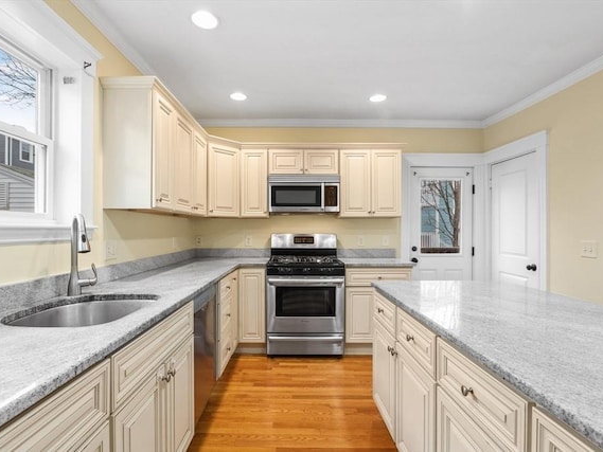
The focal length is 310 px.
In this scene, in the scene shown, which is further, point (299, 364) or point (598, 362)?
point (299, 364)

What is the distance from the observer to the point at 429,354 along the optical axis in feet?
4.26

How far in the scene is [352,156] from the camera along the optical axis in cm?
350

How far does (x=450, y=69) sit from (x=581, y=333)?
7.43ft

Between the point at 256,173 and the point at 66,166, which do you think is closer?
the point at 66,166

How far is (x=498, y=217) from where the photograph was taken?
359cm

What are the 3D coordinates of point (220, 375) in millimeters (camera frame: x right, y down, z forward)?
(-665, 1230, 2568)

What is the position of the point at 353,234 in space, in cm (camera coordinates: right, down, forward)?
(62, 10, 377)

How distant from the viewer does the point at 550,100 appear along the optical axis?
2.93 meters

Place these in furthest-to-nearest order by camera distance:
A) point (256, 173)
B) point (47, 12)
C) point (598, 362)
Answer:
1. point (256, 173)
2. point (47, 12)
3. point (598, 362)

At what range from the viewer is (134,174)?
202 centimetres

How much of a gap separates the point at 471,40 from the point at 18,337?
9.58 ft

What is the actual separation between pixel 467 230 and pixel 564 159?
125cm

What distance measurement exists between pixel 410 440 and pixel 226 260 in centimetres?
242

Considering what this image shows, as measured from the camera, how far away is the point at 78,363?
80 cm

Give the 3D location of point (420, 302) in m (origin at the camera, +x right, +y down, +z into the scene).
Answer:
(0.57, 0.37, 1.54)

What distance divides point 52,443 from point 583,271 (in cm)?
343

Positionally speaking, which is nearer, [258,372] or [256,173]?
[258,372]

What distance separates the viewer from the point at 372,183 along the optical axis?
351 centimetres

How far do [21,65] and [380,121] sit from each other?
325cm

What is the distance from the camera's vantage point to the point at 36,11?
1.44 meters

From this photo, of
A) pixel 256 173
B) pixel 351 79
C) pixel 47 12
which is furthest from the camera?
pixel 256 173

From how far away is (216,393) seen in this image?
2.41m
